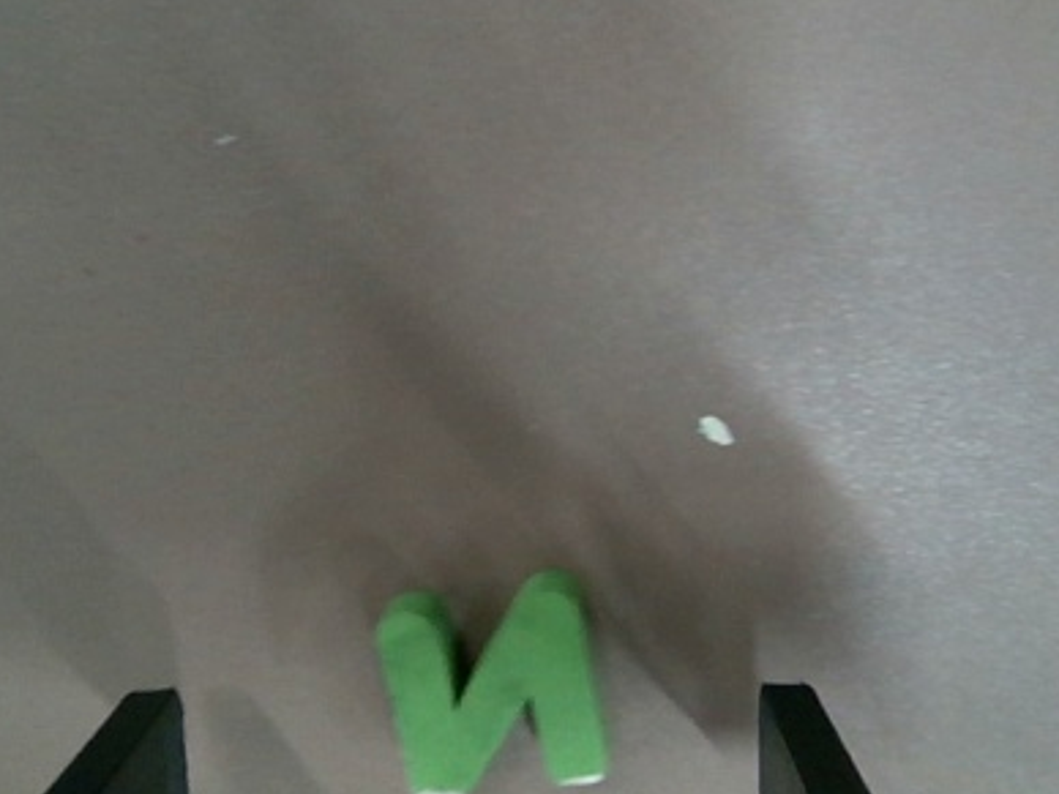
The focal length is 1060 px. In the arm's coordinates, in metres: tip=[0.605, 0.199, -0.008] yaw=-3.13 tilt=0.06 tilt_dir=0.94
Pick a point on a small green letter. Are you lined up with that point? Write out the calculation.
Small green letter: at (454, 727)
Going straight down, the gripper lands at: (472, 713)
Error right in the image ~ -0.001 m
Error up in the image ~ 0.005 m
Image right, in the arm's axes = (cos(yaw), sin(yaw)) = (cos(-3.13), sin(-3.13)) = (-1.000, -0.012)
Image up, in the arm's axes = (-sin(yaw), cos(yaw)) = (0.012, -1.000)
Move = error right * image right + error up * image up = -0.001 * (-1.000, -0.012) + 0.005 * (0.012, -1.000) = (0.001, -0.005) m
Target = tip + move = (0.605, 0.199) + (0.001, -0.005) = (0.606, 0.194) m
Length of the move = sqrt(0.001**2 + (-0.005)**2) = 0.005 m
Lined up (within 0.02 m)? 0.005 < 0.02, so yes
